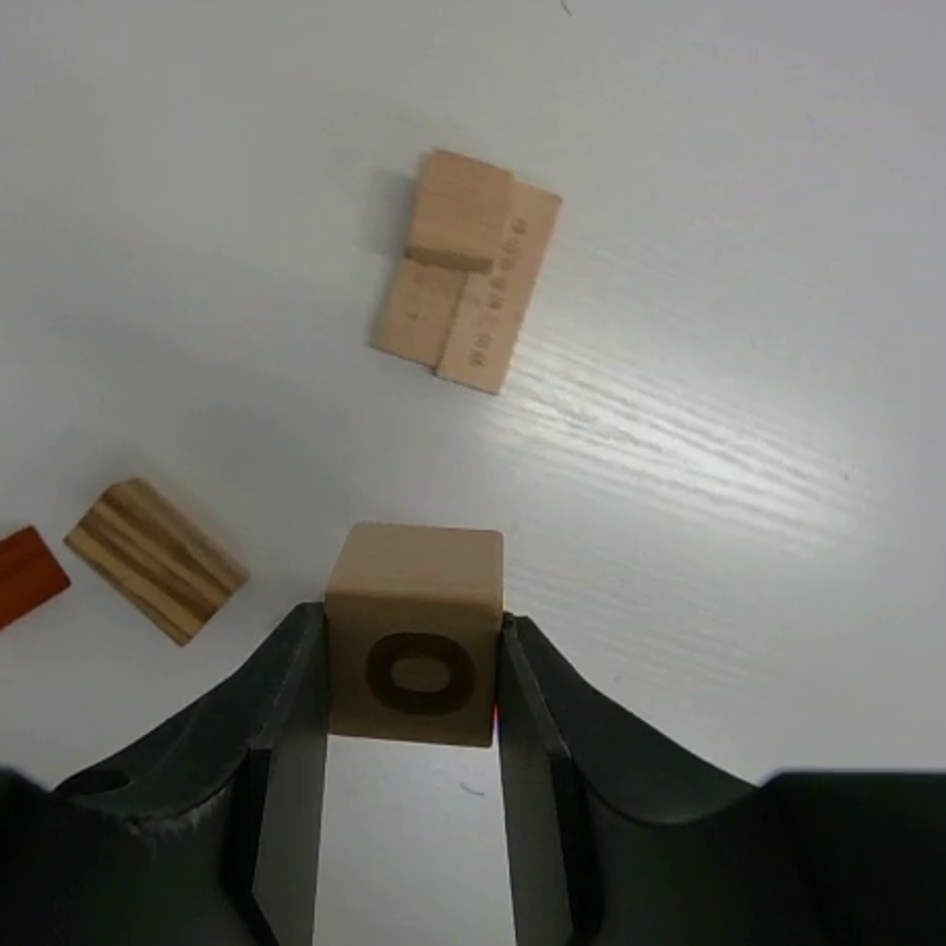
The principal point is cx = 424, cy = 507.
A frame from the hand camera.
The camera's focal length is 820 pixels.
Estimate the camera-relative 3D coordinates of the narrow light-tan wood block tower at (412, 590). Units: centimeters. Axes: x forward, y left, z up. (13.1, 0.2, -1.4)
